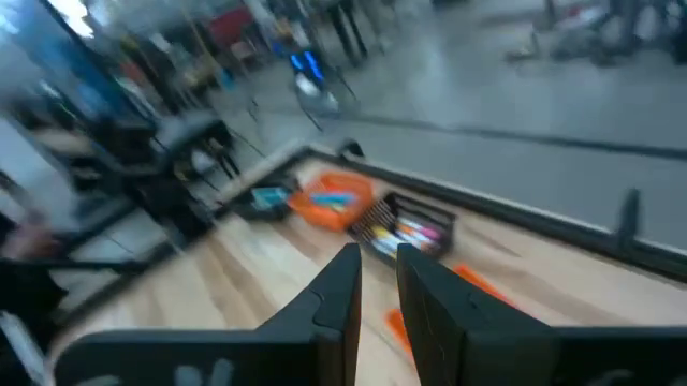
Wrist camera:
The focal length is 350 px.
**camera to the spot at pixel (6, 143) distance pls
Measure in feet. Reply in plain English.**
The depth of the spot at pixel (6, 143) is 11.2 feet.

**the depth at the spot at pixel (444, 133), in feet? Reply in plain English.**
The distance from the camera to the spot at pixel (444, 133) comes out to 8.3 feet.

**Kindly provide the distance between the spot at pixel (624, 86) and the spot at pixel (6, 143). Measure in feet. Reply in plain English.**
The segment joining the spot at pixel (624, 86) and the spot at pixel (6, 143) has a length of 17.1 feet.

**Depth reading at the spot at pixel (541, 68), in feet? Reply in plain English.**
The spot at pixel (541, 68) is at a depth of 9.0 feet.

**the spot at pixel (560, 223) vs the spot at pixel (624, 86), which is further away
Reply in plain English.**
Of the spot at pixel (560, 223) and the spot at pixel (624, 86), the camera is farther from the spot at pixel (624, 86).

**Estimate how far from the lens the spot at pixel (240, 95) is. Measure in feet. Reply in plain English.**
In this image, the depth of the spot at pixel (240, 95) is roughly 15.7 feet.

**Give the depth of the spot at pixel (267, 124) relative to the camera. Measure in feet. Reply in plain English.**
The camera is separated from the spot at pixel (267, 124) by 14.3 feet.

